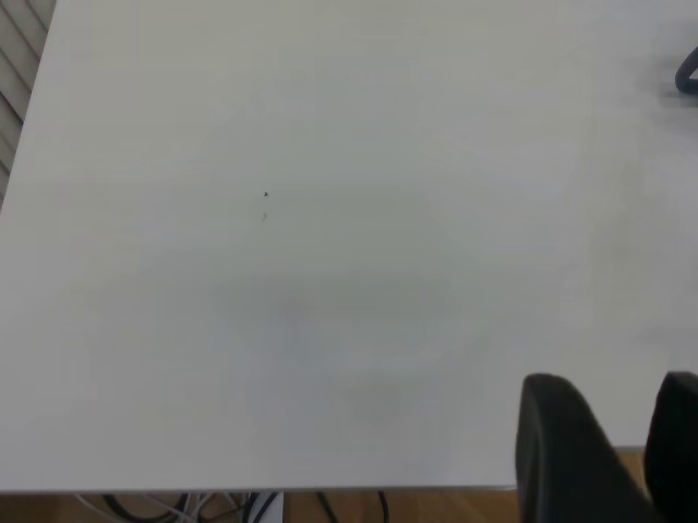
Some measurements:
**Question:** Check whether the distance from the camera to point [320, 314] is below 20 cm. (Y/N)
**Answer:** N

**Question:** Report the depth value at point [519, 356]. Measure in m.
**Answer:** In camera coordinates, point [519, 356] has a depth of 0.473 m.

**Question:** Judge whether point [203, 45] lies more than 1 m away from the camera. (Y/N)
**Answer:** N

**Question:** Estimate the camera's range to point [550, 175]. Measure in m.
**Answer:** Relative to the camera, point [550, 175] sits at a depth of 0.543 m.

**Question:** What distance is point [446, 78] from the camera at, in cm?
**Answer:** Along the camera's viewing axis, point [446, 78] is 59.1 cm out.

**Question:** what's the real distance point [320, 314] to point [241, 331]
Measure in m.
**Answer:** The distance from point [320, 314] to point [241, 331] is 0.058 m.

